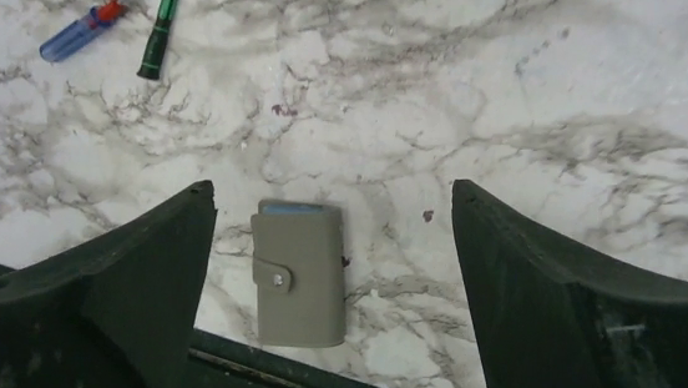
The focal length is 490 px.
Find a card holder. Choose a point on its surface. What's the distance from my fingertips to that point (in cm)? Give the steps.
Where the fingertips would meet: at (332, 192), depth ≈ 14.9 cm
Card holder: at (299, 277), depth ≈ 37.9 cm
Forward = object depth - fingertip depth = 37.9 - 14.9 = 23.0 cm
Right of the fingertips ≈ -3.5 cm
Down from the fingertips ≈ 9.6 cm
Straight-line distance = √(forward² + right² + down²) = √(23.0² + (-3.5)² + 9.6²) = 25.2 cm
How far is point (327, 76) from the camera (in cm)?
39.2
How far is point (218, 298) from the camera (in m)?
0.442
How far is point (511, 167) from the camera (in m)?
0.335
